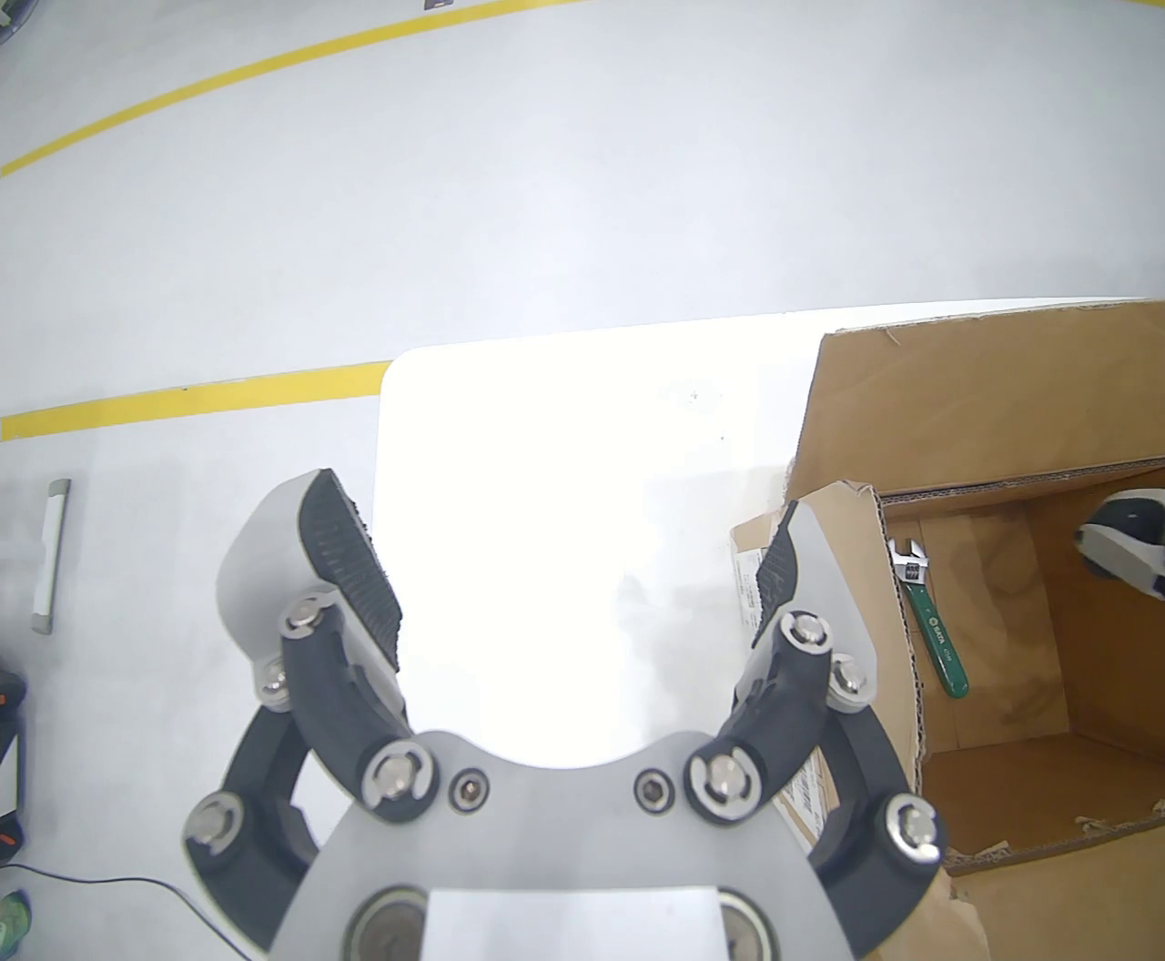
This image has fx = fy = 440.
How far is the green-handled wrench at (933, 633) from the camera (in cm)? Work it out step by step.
Real size: about 13.5 cm
Edges: (907, 555), (955, 697)
Size in the image = sqrt((955 - 907)^2 + (697 - 555)^2) = 150 px
Distance = focal length * real size / size in the image = 440 * 13.5 / 150 = 39.6 cm
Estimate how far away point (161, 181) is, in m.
1.514
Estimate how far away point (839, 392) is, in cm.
22.8
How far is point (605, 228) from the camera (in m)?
1.252
